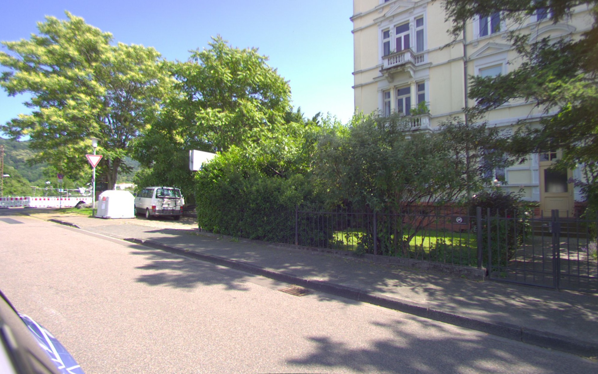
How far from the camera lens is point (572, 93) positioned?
4491 millimetres

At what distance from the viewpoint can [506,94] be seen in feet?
17.6

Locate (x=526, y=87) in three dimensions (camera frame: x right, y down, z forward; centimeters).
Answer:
(349, -143, 466)

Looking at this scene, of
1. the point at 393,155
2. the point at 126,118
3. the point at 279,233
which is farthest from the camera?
the point at 126,118

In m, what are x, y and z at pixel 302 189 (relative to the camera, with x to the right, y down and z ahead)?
(0.23, 0.12, 9.33)

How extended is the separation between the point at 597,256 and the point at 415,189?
239 inches

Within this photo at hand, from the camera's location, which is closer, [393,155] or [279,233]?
[393,155]

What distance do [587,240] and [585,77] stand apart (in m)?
11.1

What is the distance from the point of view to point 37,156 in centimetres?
2024

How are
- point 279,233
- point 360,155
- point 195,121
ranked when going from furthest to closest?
point 195,121 → point 279,233 → point 360,155

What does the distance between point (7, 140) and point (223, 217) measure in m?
20.8

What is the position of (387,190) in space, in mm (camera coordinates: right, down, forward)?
(2083, 97, 6936)

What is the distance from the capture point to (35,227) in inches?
560

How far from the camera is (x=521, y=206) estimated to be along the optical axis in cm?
840

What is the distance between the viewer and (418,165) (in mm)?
6356

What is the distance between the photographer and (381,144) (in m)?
6.76

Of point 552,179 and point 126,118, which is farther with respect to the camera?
point 126,118

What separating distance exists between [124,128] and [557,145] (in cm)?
2795

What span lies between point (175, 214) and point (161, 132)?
5.46 metres

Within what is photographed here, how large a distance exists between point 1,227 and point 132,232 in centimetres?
678

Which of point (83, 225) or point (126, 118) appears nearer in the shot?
point (83, 225)

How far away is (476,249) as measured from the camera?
10464mm

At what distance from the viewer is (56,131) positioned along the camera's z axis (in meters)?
21.5
